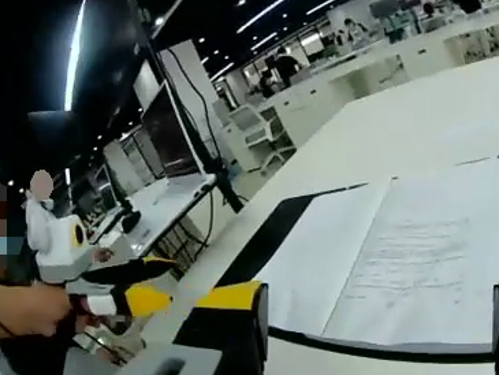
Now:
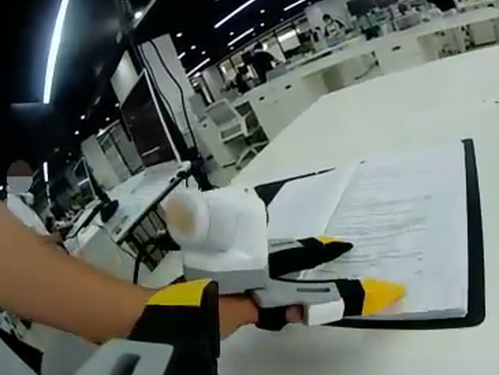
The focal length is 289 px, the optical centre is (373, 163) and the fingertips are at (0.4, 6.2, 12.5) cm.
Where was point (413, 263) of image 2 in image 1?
[452, 293]
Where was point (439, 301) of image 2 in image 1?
[481, 335]
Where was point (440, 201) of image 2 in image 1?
[479, 226]
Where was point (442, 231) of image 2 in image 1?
[482, 260]
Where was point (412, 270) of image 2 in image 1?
[451, 300]
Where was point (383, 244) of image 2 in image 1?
[420, 271]
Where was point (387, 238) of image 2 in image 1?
[424, 265]
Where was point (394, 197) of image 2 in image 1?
[430, 219]
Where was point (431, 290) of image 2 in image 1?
[472, 322]
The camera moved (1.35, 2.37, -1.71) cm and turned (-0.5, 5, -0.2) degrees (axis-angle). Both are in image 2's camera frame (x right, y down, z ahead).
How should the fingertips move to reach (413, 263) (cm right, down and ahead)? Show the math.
In image 1: (452, 293)
Lens distortion: too large to triangulate
Depth by eye ~ 27.4 cm
Right of the camera ~ 3.9 cm
Down from the camera ~ 10.0 cm
From the fingertips = (right, down, depth) - fingertips = (3.9, 10.0, 27.4) - (0.4, 6.2, 12.5) = (3.5, 3.8, 14.9) cm
Would the fingertips close on that exact spot? no
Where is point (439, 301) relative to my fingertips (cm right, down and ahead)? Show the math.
In image 1: (481, 335)
Lens distortion: too large to triangulate
Depth by eye ~ 22.3 cm
Right of the camera ~ 5.6 cm
Down from the camera ~ 11.8 cm
From the fingertips = (right, down, depth) - fingertips = (5.6, 11.8, 22.3) - (0.4, 6.2, 12.5) = (5.2, 5.6, 9.8) cm
Would the fingertips close on that exact spot? no
